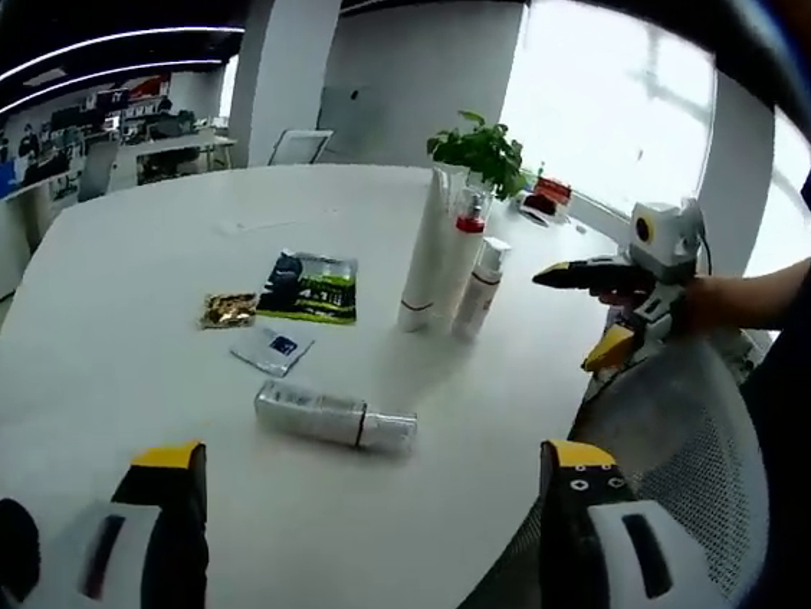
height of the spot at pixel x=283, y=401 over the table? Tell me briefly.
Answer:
It's 3.0 cm up.
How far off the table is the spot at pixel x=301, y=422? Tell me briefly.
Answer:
It's 2.1 cm up.
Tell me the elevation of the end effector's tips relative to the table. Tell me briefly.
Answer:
I'd estimate 10.4 cm.
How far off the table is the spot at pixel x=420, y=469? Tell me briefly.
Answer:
Its height is 0.0 cm.
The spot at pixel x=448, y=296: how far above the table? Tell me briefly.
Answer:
Its height is 3.5 cm.
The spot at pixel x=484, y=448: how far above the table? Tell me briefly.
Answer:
Its height is 0.0 cm.
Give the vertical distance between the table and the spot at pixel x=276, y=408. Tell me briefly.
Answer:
Its height is 2.6 cm.
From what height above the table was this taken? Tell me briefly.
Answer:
The camera is at 21.6 cm.
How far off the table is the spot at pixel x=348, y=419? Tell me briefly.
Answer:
Its height is 3.0 cm.
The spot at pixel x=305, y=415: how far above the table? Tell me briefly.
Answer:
It's 2.7 cm up.
